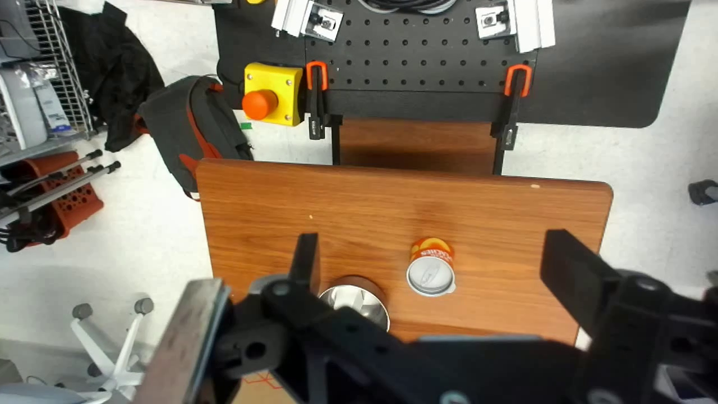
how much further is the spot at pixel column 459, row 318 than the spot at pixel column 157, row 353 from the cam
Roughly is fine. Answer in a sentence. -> It's 22 inches farther away.
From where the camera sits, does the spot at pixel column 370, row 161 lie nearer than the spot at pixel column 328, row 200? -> Nope
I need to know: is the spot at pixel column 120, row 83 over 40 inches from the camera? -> Yep
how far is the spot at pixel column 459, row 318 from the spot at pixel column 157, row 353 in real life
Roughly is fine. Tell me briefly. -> Looks like 24 inches.
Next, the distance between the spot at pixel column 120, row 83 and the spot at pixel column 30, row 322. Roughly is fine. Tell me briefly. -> Close to 60 inches.
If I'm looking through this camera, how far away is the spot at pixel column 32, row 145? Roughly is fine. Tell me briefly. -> Approximately 53 inches.
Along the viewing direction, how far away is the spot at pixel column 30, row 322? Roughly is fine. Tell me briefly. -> Approximately 84 inches.
